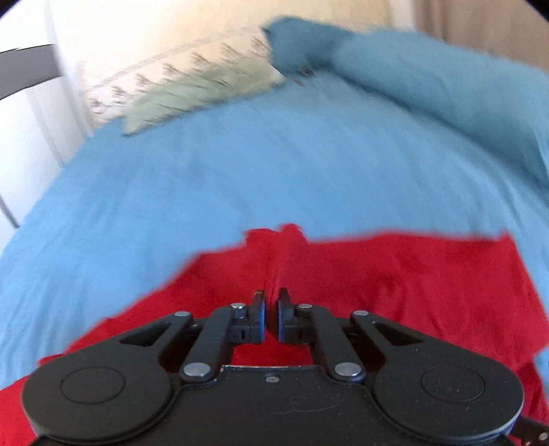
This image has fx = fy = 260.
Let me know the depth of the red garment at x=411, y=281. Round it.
0.20 meters.

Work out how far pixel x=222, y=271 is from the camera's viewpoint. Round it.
0.26 meters.

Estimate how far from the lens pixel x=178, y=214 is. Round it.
0.36 meters.

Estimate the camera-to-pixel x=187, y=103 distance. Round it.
0.81 meters.

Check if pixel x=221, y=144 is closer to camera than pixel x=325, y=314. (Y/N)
N.

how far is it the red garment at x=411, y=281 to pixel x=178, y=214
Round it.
0.31 meters.

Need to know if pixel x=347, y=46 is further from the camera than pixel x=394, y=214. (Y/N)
Y.

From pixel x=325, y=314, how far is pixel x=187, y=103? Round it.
0.95 meters.

